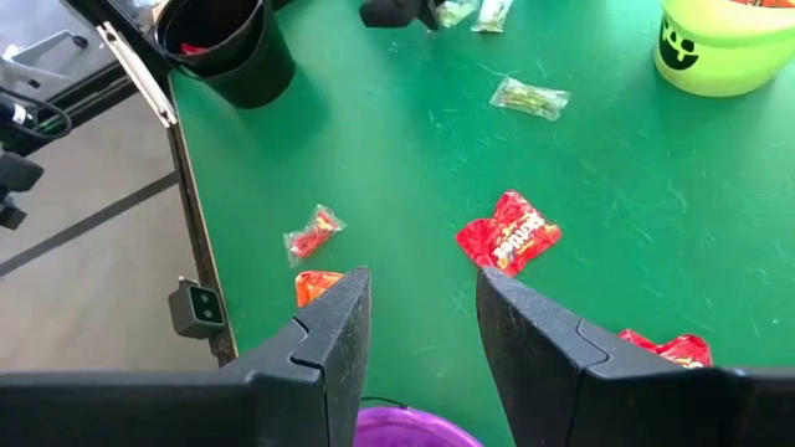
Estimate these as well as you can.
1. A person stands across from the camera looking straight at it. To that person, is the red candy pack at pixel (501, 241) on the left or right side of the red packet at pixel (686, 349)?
right
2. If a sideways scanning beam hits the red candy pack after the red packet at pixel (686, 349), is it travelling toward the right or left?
left
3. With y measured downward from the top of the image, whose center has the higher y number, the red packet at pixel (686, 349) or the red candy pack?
the red packet
